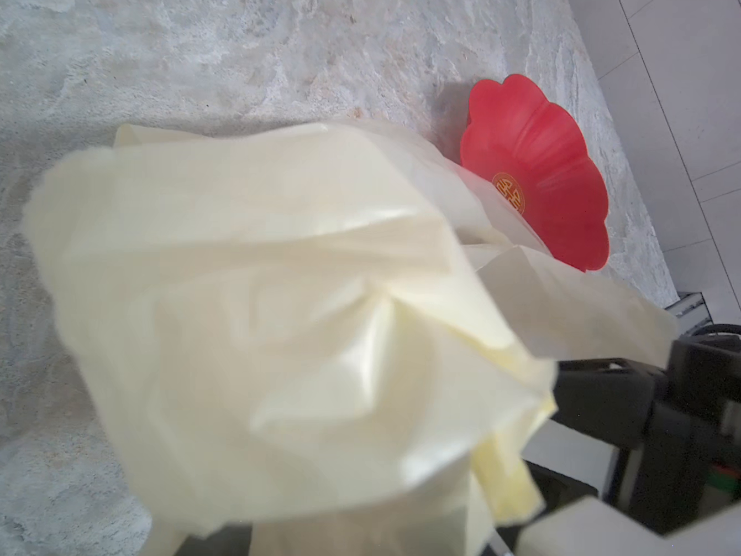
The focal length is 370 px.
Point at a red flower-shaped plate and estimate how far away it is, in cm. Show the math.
Pixel: (535, 177)
Edges: (470, 94), (607, 230)
Apparent span = √((607 - 470)² + (230 - 94)²) = 193 px
Physical span ≈ 24.9 cm
Depth = focal length × physical span / apparent span = 370 × 24.9 / 193 = 47.7 cm
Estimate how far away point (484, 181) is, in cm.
44.0
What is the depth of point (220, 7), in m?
0.343
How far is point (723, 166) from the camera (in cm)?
60.0
